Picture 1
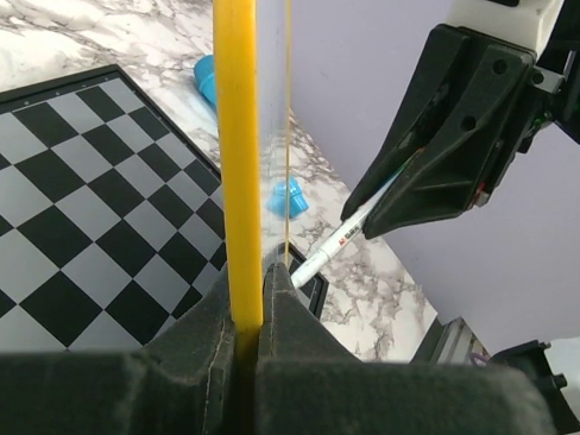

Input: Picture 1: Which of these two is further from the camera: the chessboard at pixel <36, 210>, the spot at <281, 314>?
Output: The chessboard at pixel <36, 210>, it's more distant.
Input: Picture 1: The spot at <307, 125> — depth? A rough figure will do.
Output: 34 inches or so.
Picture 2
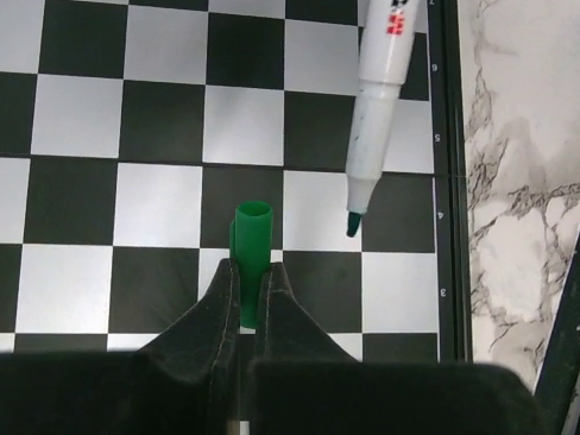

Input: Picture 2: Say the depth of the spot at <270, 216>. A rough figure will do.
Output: The depth is 5 inches.
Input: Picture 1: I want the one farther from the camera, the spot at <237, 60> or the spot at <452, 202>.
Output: The spot at <452, 202>.
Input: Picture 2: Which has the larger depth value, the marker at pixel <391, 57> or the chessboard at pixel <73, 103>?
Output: My answer is the chessboard.
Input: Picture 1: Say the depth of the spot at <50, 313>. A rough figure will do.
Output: 10 inches from the camera.
